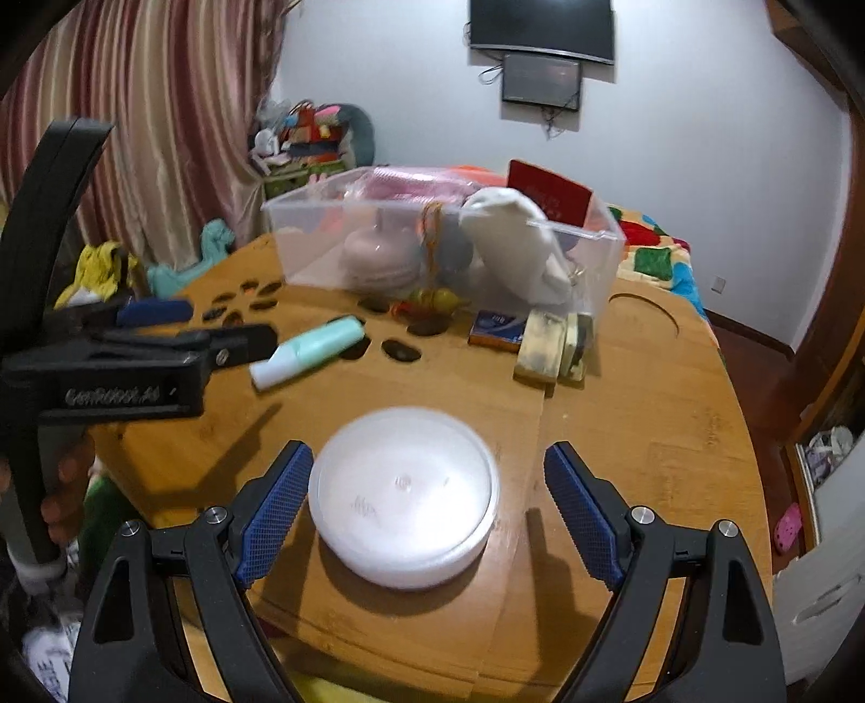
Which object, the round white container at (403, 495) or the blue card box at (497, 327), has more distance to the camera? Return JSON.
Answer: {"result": "blue card box"}
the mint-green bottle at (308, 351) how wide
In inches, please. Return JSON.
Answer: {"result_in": 0.9}
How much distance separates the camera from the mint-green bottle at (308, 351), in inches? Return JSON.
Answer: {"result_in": 7.0}
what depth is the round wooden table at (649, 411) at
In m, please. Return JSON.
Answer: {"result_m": 0.161}
